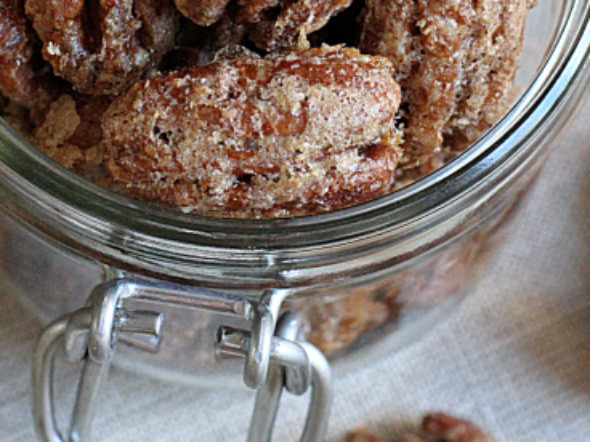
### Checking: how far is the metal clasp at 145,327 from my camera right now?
303 mm

